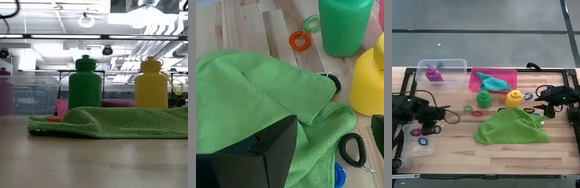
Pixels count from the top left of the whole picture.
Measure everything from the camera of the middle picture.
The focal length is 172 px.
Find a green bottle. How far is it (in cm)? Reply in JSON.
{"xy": [345, 23], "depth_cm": 25.3}
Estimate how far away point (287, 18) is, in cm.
40.7
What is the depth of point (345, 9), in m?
0.232
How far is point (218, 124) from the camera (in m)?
0.277
